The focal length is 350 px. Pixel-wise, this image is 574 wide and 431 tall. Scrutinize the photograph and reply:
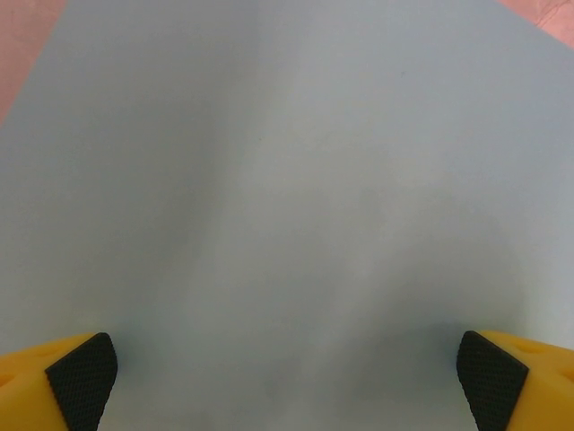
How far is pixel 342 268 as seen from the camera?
0.09 metres

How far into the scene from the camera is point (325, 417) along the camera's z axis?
94 mm

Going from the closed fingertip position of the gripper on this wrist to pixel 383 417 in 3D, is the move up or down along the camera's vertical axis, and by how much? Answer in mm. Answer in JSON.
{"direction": "down", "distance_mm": 18}

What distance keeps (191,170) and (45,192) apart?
39 mm

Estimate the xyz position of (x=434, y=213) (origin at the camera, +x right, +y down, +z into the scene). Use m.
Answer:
(0.039, -0.001, 0.090)

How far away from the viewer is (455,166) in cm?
8.9

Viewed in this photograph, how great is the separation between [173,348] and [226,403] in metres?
0.02

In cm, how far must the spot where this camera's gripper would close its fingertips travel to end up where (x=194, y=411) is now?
3.0

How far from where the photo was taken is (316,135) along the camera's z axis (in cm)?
8.9

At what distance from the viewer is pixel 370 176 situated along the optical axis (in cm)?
8.9

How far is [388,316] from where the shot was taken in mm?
92

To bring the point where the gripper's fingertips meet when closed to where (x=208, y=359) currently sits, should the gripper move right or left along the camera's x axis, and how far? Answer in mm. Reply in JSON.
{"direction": "left", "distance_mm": 20}

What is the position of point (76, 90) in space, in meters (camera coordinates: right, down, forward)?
(-0.052, -0.032, 0.088)

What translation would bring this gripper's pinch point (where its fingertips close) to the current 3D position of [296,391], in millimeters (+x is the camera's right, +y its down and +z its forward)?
(3, 11, 1)

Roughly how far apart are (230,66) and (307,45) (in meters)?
0.02

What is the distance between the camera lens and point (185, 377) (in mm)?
93

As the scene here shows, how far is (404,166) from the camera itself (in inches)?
3.50

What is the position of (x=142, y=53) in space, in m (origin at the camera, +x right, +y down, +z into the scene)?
(-0.035, -0.041, 0.088)

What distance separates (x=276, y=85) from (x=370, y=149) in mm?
28

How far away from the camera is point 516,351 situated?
75 mm

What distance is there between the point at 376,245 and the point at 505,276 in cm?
3.5

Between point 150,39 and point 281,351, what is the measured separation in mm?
86
